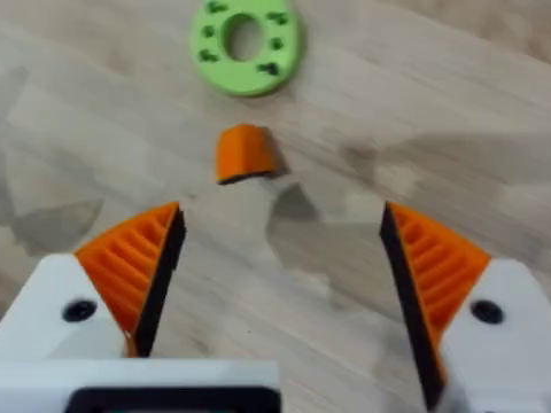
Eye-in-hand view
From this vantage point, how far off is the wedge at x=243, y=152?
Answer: 30cm
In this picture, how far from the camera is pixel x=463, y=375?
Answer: 12cm
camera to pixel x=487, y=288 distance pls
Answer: 15cm
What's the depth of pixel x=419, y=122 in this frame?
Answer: 33cm
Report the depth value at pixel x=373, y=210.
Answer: 34cm
